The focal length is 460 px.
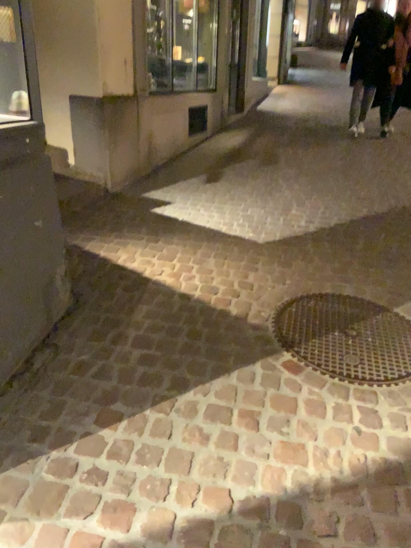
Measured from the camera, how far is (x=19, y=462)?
4.83 feet

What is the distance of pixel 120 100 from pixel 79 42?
0.55 m

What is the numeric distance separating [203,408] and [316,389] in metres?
0.47

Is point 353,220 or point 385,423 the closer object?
point 385,423

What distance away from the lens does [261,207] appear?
3658 mm

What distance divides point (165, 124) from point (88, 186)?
1.18 m

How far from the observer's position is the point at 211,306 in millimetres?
2316

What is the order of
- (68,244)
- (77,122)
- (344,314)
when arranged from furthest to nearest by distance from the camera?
(77,122) > (68,244) > (344,314)

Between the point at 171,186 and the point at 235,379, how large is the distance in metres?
2.48

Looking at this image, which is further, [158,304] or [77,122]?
[77,122]

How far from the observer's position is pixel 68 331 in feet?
6.82

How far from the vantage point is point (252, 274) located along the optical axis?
265 centimetres

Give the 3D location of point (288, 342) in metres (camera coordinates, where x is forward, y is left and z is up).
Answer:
(2.07, -0.38, -0.34)

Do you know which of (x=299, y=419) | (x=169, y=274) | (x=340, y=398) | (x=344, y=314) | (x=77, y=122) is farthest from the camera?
(x=77, y=122)

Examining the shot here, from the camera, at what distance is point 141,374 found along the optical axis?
1855mm

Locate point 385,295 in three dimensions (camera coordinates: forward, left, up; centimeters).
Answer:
(240, -95, -14)

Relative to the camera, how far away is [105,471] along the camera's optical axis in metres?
1.45

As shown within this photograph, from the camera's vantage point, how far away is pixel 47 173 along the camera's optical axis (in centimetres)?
200

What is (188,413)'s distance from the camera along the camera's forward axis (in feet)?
5.52

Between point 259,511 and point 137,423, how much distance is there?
0.52m

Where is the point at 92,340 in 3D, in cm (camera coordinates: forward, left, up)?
(203, 50, -32)

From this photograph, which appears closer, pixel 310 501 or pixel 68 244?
pixel 310 501

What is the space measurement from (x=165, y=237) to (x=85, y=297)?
88 cm
